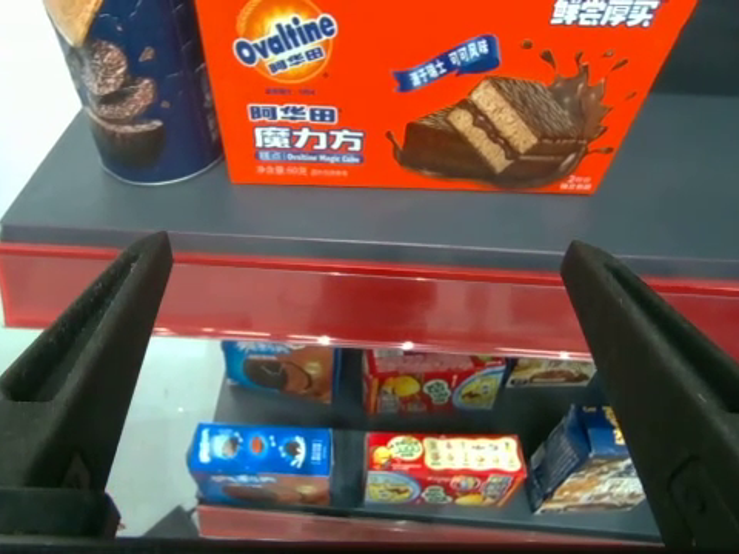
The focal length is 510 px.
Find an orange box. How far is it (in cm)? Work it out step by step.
Pixel: (471, 94)
Edges: (216, 96), (645, 96)
Size in the image = 645 − 216 = 429 px
Physical size ≈ 17.7 cm
Distance from the camera = focal length × physical size ÷ size in the image = 510 × 17.7 ÷ 429 = 21.0 cm
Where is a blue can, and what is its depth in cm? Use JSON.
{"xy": [130, 39], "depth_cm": 19.9}
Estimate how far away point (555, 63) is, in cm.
19.5
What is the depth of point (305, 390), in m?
0.604
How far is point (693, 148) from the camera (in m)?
0.267
